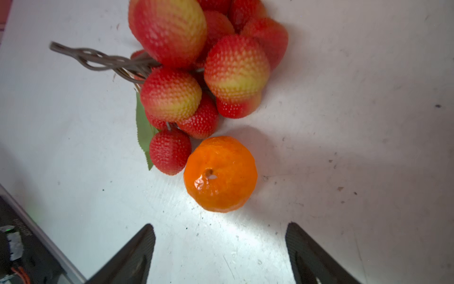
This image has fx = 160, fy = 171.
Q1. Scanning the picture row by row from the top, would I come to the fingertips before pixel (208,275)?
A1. Yes.

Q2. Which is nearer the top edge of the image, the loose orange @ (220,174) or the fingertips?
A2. The loose orange @ (220,174) is nearer the top of the image than the fingertips.

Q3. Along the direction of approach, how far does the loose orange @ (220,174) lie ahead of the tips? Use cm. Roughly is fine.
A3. 3 cm or so.

